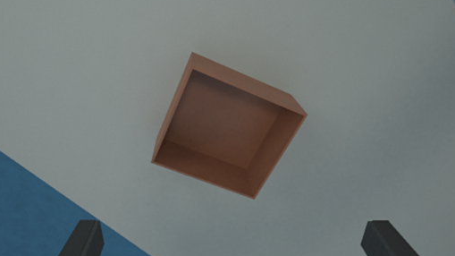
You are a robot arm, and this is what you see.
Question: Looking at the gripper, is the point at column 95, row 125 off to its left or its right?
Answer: left

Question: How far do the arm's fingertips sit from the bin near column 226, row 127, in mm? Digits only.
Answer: 370

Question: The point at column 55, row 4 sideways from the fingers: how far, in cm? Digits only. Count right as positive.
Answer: -19.0

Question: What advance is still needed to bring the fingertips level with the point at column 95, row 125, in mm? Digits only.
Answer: 347

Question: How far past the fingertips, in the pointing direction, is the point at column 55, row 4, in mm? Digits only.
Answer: 348

